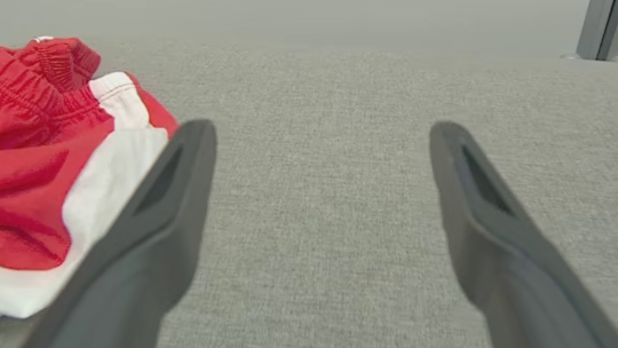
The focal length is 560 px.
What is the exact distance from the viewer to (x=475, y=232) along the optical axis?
80mm

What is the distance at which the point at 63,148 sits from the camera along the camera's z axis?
0.245 m

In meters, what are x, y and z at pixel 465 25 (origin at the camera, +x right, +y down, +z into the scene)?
(0.206, -0.194, 0.710)

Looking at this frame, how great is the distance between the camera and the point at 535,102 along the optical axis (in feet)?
1.190

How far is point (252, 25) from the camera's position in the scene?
754mm

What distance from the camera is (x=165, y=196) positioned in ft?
0.283

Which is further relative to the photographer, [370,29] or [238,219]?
[370,29]

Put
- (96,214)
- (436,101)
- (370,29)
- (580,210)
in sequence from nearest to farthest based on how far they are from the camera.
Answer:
(96,214) → (580,210) → (436,101) → (370,29)

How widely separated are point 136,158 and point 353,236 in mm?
106

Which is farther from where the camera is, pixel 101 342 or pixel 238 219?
pixel 238 219

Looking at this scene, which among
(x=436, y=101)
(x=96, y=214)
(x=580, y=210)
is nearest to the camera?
(x=96, y=214)

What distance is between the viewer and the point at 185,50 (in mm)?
448

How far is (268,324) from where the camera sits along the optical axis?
0.753 feet

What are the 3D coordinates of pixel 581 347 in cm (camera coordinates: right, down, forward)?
(3.1, 1.9, 6.4)

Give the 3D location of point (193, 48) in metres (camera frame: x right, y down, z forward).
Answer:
(-0.093, -0.102, 0.452)

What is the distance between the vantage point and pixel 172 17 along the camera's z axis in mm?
770

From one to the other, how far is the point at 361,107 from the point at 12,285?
217 mm

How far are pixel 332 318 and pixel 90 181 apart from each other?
4.48 inches

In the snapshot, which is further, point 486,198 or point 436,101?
point 436,101

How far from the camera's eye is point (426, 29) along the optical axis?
72.2 cm

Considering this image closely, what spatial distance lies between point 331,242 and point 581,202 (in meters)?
0.129

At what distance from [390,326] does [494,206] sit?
0.496 feet

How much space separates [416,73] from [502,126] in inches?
3.53
